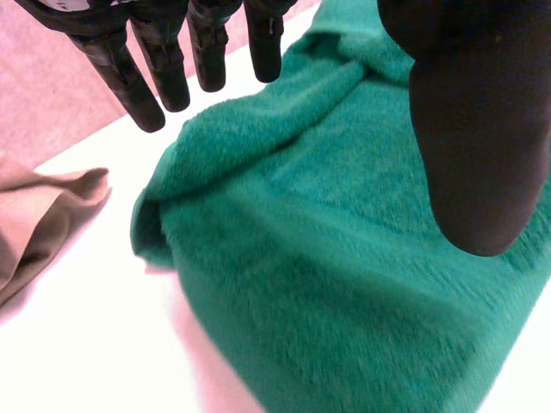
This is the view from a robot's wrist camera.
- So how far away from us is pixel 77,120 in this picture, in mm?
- 593 mm
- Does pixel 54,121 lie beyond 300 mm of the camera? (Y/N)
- Y
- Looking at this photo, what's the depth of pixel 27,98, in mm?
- 538 mm
